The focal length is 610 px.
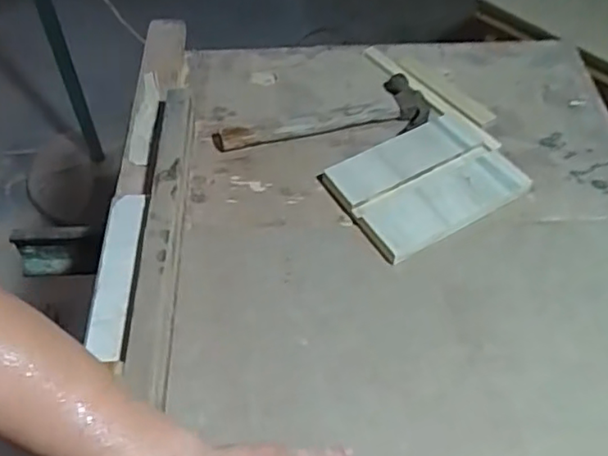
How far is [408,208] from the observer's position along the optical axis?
66.8 centimetres

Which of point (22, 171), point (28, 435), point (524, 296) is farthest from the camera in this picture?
point (22, 171)

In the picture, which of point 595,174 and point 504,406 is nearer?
point 504,406

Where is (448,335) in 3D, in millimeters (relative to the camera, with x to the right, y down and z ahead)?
(138, 103, 583)

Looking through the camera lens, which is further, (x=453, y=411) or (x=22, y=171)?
(x=22, y=171)

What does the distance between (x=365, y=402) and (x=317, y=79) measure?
47.2 centimetres

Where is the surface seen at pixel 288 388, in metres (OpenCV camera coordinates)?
(-0.014, 0.145, 0.551)

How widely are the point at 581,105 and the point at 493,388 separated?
458 mm

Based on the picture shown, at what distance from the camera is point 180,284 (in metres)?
0.622

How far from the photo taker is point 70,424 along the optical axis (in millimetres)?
366

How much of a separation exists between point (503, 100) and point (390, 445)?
51.3cm

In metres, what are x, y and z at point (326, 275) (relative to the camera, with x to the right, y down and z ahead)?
(0.023, 0.049, 0.629)

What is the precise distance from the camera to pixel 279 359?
569mm

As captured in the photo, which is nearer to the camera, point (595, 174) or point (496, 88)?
point (595, 174)

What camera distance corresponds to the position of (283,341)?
1.904ft

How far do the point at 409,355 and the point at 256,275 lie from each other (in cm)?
17.3

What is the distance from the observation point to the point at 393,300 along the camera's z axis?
1.998 feet

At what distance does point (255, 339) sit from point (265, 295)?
0.163ft

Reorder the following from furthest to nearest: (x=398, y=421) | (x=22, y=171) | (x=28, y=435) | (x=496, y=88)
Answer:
(x=22, y=171)
(x=496, y=88)
(x=398, y=421)
(x=28, y=435)

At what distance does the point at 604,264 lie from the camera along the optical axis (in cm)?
65.5

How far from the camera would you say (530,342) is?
589 mm

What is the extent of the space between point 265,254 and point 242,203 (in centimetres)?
8.3

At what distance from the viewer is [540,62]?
2.854 ft
